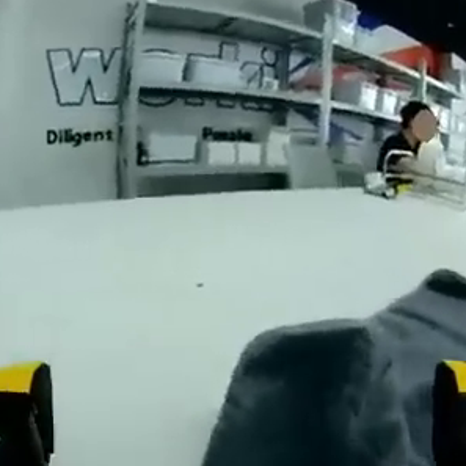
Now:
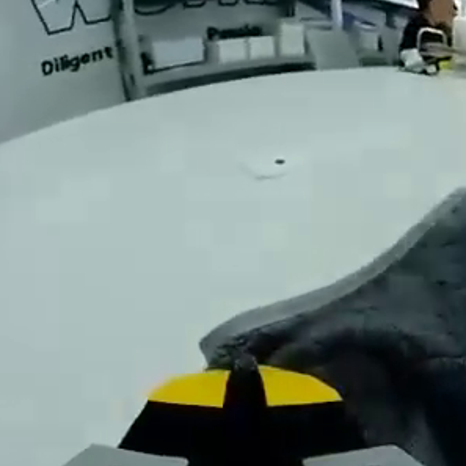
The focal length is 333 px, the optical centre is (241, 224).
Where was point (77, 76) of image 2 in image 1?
[77, 151]
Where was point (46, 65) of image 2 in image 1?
[51, 134]
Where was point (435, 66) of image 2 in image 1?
[394, 189]
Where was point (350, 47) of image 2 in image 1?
[328, 162]
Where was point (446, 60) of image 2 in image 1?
[407, 183]
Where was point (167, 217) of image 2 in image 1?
[114, 310]
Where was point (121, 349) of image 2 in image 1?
[70, 377]
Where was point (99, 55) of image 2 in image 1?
[100, 136]
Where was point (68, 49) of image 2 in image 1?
[73, 123]
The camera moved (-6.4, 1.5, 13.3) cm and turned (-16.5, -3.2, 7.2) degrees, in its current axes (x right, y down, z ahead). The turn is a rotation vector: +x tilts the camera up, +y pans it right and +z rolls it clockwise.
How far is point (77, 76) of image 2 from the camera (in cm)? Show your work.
Match in image 1: (77, 151)
Lens distortion: too large to triangulate
Depth by eye ≈ 199.2 cm
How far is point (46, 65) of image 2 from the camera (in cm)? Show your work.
Match in image 1: (51, 134)
Lens distortion: too large to triangulate
Depth by eye ≈ 183.3 cm
